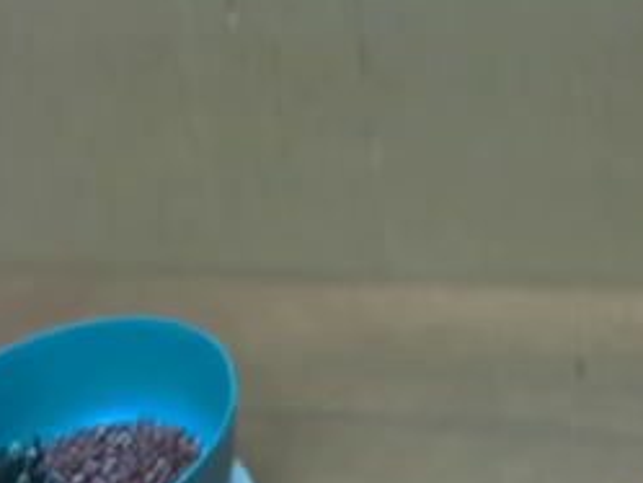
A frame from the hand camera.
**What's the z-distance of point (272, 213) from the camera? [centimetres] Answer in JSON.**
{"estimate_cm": 69.2}

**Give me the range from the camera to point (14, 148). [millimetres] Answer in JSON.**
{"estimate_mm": 735}

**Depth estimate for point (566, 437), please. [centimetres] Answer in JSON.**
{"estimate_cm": 50.3}

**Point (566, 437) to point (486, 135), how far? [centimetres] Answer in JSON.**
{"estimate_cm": 22.4}

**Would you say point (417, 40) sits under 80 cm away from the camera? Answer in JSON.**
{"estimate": true}

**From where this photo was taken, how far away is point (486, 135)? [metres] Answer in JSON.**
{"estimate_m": 0.605}

